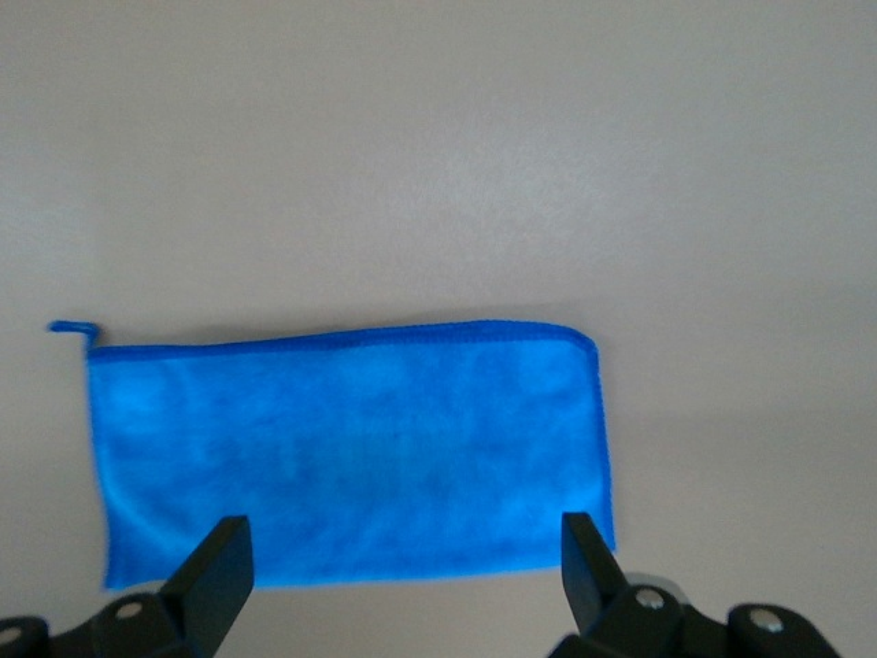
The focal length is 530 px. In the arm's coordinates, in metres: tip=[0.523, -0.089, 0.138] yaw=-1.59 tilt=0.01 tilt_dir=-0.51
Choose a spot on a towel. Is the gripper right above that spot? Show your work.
Towel: at (351, 453)
Going straight down, the gripper lands at: (419, 407)
Error right in the image ~ -0.040 m
Error up in the image ~ -0.027 m
Image right, in the arm's axes = (cos(yaw), sin(yaw)) = (cos(-1.59), sin(-1.59)) = (-0.019, -1.000)
Image up, in the arm's axes = (-sin(yaw), cos(yaw)) = (1.000, -0.019)
Move = error right * image right + error up * image up = -0.040 * (-0.019, -1.000) + (-0.027) * (1.000, -0.019) = (-0.026, 0.041) m
Goal = tip + move = (0.523, -0.089) + (-0.026, 0.041) = (0.497, -0.048) m
Distance to move = sqrt((-0.026)**2 + 0.041**2) = 0.049 m
Lined up (within 0.02 m)? 0.049 >= 0.02, so no
